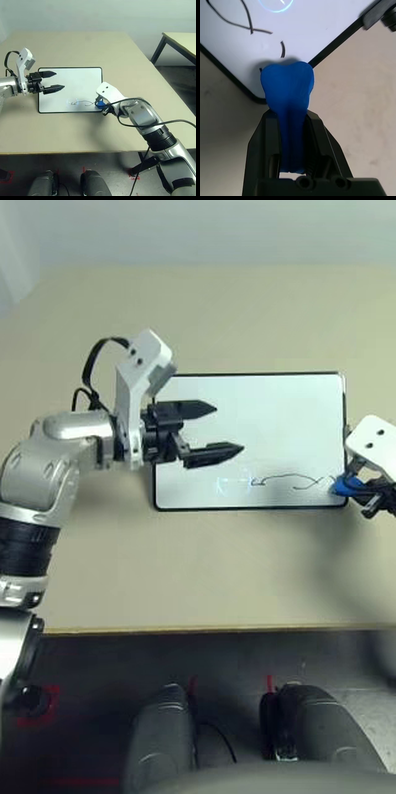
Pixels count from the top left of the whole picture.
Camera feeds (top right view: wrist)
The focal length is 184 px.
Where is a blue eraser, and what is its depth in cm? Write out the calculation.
Position in the image: (288, 95)
Opposite edges: (287, 64), (287, 172)
Apparent span = 172 - 64 = 108 px
Real span ≈ 7.0 cm
Depth = focal length * real span / apparent span = 184 * 7.0 / 108 = 11.9 cm
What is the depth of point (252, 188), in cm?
7.3
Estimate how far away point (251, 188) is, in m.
0.07
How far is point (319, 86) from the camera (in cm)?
16.8
